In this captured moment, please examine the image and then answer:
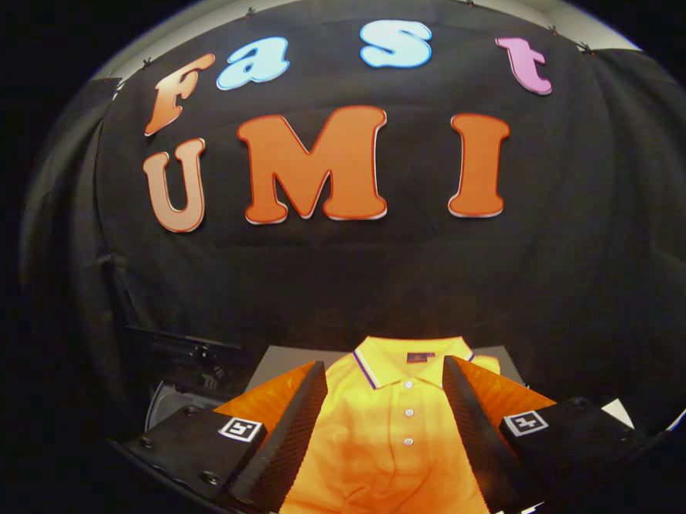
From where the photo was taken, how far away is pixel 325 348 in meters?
0.826

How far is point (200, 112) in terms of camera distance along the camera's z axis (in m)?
0.532

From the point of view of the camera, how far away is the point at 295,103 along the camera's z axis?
19.86 inches

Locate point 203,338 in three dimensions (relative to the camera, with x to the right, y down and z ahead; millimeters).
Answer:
(-647, 405, 969)

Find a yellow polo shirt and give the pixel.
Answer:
[388,454]

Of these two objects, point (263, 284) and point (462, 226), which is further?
point (263, 284)

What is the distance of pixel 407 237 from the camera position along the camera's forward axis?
0.610m

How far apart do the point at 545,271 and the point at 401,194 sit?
51.0 centimetres

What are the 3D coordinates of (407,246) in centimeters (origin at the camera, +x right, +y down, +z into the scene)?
(16.0, -3.0, 62.1)

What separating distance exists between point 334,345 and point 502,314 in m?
0.568

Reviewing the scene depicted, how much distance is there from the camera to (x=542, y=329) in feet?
2.163

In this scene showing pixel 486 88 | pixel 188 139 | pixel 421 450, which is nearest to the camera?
pixel 421 450

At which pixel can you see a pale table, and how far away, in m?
(268, 361), 0.359 m

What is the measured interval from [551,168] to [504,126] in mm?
187

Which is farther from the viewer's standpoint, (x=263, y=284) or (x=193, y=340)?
(x=263, y=284)

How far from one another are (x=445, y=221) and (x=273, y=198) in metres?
0.433

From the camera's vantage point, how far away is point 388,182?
55.8 cm

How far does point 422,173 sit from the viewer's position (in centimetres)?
53.7

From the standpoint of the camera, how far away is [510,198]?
0.521 meters
